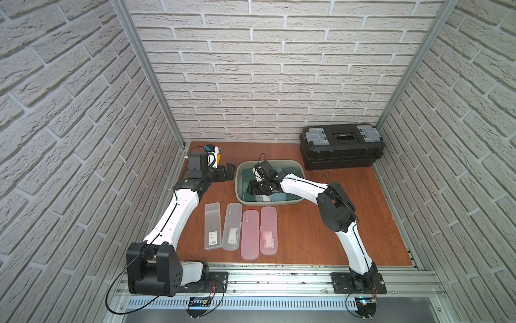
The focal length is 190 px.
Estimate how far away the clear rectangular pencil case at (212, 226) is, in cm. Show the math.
Opposite edges: (212, 203), (212, 249)
True span ≈ 21.0 cm
Apparent span = 249 - 203 = 46 px
Depth = focal length × true span / apparent span = 190 × 21.0 / 46 = 86.7 cm
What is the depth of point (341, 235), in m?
0.600
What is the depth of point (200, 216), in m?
0.930
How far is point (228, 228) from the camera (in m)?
0.887
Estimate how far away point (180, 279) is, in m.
0.457
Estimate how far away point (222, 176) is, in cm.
74.6
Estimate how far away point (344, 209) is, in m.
0.590
